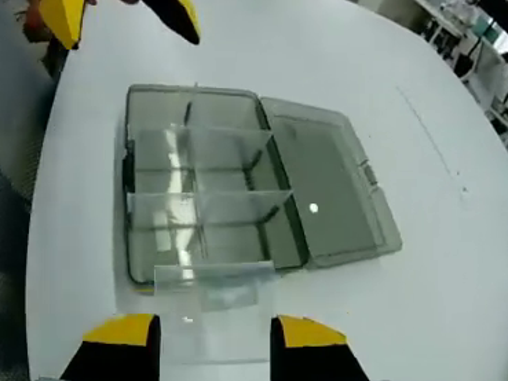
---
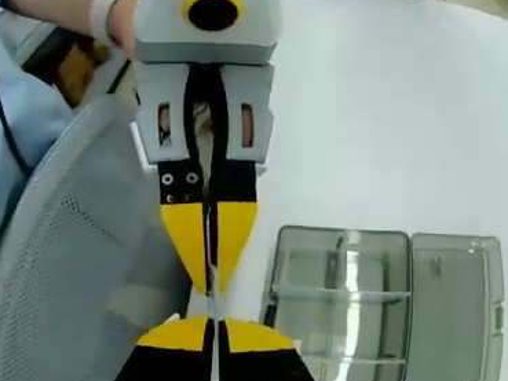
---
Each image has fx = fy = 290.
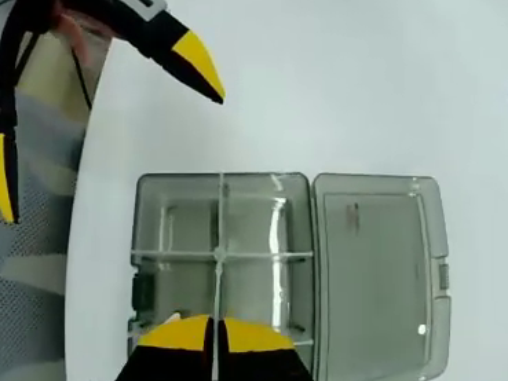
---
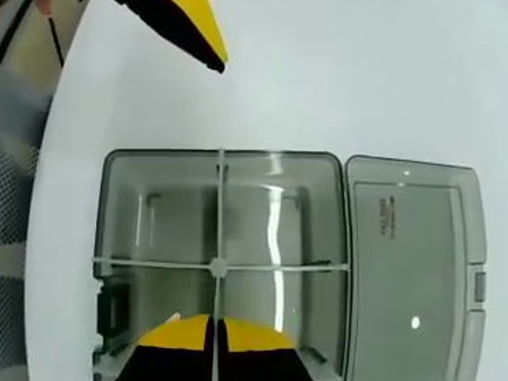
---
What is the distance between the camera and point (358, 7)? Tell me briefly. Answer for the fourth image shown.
About 23.3 cm from the camera.
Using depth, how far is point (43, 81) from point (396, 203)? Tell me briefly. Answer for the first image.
Approximately 41.9 cm.
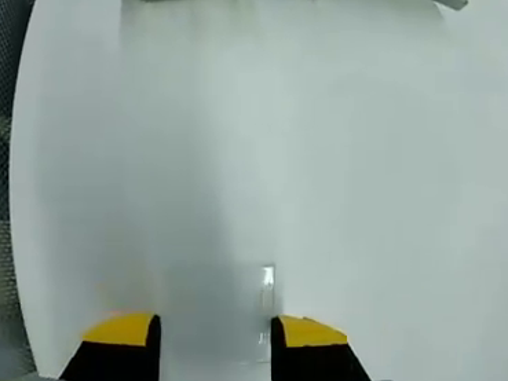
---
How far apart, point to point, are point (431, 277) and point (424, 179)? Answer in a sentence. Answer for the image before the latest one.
The distance is about 5.9 cm.
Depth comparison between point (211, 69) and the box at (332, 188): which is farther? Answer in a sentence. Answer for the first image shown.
Point (211, 69) is farther.
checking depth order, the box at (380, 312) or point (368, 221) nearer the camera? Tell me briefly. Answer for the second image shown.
The box at (380, 312), it seems.
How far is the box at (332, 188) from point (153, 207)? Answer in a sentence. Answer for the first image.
It comes to 15.6 cm.
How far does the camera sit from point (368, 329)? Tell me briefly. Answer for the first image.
22.6 cm.
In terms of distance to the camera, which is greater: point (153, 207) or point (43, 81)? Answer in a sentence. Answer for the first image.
Point (43, 81) is the more distant one.
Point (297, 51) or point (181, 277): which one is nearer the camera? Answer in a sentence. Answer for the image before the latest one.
Point (181, 277) is the nearer one.
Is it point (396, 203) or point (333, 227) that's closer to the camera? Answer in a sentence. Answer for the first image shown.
Point (333, 227) sits closer.
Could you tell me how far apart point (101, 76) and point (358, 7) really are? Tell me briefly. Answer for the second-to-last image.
Roughly 24.6 cm.
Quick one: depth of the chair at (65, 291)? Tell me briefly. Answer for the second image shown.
Approximately 20.7 cm.
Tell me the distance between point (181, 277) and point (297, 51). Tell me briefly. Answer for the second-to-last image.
Somewhere around 18.3 cm.
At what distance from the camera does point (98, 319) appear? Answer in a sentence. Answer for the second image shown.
I'd say 24.0 cm.
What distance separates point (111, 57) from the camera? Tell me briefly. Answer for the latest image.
Looks like 12.8 cm.
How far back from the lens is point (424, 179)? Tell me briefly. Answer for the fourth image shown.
Roughly 15.9 cm.
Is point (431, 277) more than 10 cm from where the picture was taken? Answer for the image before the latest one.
yep
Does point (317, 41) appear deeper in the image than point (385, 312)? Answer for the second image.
yep
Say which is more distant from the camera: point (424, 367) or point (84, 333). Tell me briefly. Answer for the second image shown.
point (84, 333)
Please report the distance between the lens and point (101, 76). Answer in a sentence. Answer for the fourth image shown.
It's roughly 19.0 cm from the lens.
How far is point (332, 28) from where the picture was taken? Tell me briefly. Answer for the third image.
About 30.2 cm.
